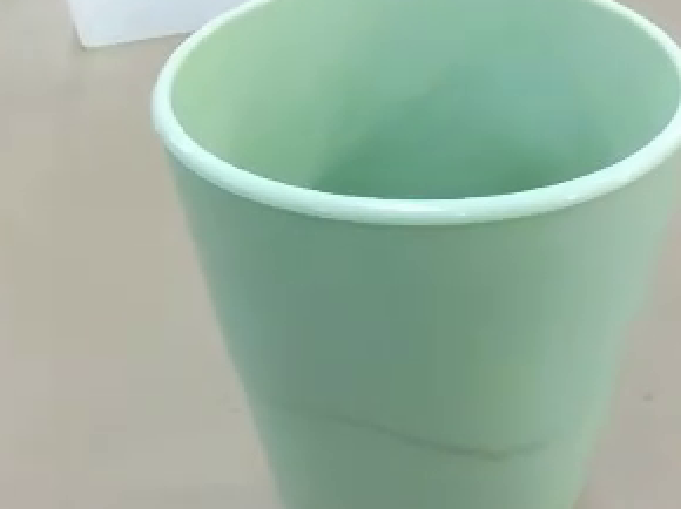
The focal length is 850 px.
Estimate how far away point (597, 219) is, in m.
0.11
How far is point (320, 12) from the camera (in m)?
0.16
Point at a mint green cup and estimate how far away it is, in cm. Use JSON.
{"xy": [428, 155], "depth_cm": 18.0}
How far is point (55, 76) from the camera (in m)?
0.51
